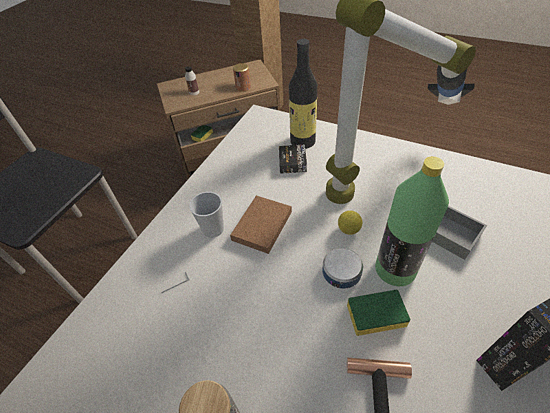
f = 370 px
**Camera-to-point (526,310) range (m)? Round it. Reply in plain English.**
That's 0.73 m.

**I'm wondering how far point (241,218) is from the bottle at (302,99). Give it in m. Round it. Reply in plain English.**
Roughly 0.35 m.

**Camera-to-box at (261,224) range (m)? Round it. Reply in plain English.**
About 0.88 m.

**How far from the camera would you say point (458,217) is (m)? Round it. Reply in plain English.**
The depth is 0.86 m.

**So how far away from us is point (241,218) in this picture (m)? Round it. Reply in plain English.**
Estimated at 0.89 m.

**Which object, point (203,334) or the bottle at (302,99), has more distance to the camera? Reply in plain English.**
It's the bottle at (302,99).

